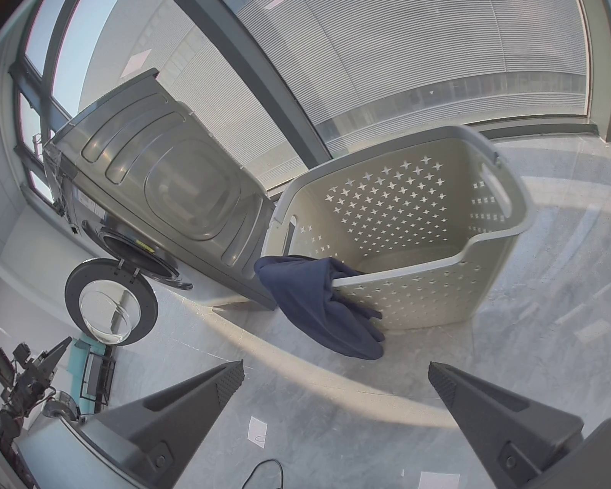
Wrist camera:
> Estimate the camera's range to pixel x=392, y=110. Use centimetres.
74.9 centimetres.
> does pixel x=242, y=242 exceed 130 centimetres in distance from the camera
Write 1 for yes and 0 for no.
0
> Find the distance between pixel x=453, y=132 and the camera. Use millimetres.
260 millimetres.
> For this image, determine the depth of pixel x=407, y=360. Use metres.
0.389 metres.
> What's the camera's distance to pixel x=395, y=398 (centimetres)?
35.2 centimetres.
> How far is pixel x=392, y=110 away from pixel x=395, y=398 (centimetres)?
105.9 centimetres.
